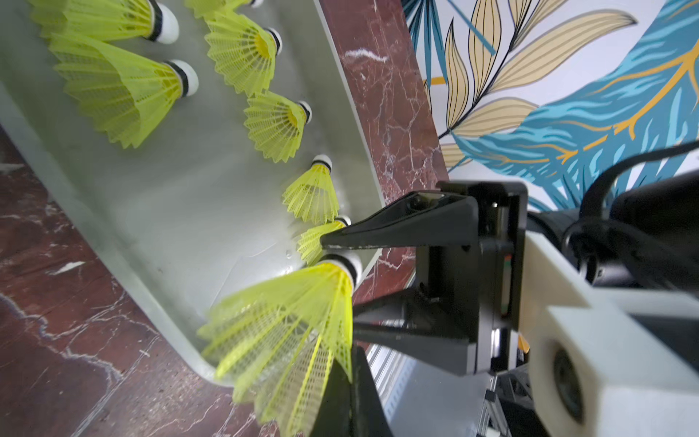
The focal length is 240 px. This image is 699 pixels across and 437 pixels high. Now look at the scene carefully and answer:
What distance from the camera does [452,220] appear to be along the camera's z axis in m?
0.12

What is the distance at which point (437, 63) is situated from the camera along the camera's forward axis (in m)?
0.59

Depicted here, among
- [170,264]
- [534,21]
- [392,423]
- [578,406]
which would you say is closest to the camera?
[578,406]

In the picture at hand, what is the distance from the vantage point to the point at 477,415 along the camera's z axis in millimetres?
668

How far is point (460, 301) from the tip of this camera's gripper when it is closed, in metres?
0.08

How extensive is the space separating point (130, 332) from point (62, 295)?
4.8 cm

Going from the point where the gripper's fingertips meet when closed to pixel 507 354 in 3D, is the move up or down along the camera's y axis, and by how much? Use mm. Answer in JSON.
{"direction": "down", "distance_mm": 20}

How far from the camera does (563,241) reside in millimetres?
143

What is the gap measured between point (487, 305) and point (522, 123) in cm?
58.2

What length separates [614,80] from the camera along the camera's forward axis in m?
0.44

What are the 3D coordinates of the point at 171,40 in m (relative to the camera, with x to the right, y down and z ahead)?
(-0.149, -0.139, 0.204)

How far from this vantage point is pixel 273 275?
27.3 cm

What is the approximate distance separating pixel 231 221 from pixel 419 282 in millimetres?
185

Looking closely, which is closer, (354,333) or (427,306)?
(354,333)

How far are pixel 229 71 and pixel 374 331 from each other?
265 millimetres

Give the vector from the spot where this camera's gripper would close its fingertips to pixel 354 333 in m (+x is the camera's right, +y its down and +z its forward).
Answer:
(0.003, 0.008, 0.038)

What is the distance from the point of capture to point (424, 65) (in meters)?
0.61

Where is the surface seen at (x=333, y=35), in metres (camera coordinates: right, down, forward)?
(-0.023, -0.258, 0.370)

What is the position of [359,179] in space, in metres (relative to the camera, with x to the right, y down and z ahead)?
(0.015, -0.048, 0.331)

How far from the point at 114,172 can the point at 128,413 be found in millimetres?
172

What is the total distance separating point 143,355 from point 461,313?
0.24 meters

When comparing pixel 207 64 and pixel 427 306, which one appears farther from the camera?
pixel 207 64

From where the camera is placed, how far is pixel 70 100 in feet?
0.56

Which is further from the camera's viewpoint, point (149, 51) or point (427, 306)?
point (149, 51)

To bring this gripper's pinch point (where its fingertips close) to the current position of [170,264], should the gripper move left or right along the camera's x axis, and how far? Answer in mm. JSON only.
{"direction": "left", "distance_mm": 151}

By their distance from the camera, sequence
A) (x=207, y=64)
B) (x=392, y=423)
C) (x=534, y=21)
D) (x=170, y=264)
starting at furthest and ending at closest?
(x=534, y=21)
(x=392, y=423)
(x=207, y=64)
(x=170, y=264)

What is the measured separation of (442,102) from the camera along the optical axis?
62.5cm
